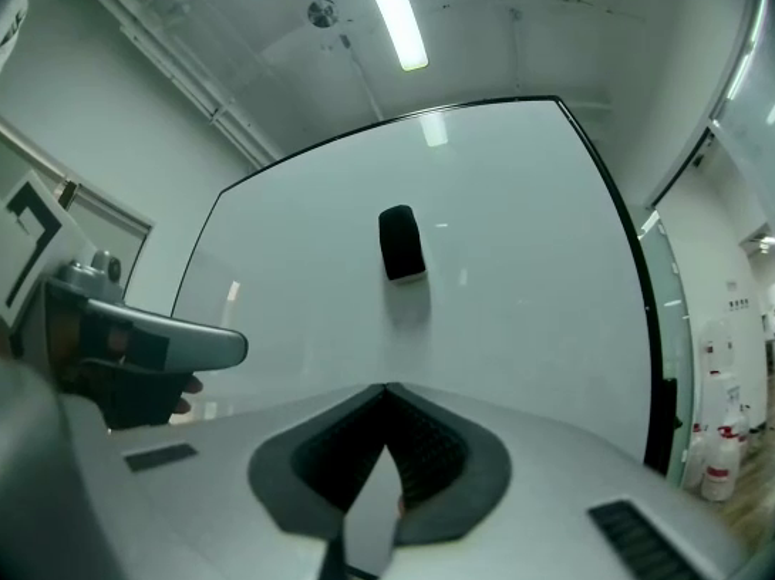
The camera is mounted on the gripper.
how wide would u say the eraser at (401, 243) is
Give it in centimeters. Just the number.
5.7

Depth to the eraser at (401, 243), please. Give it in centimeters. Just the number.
28.0

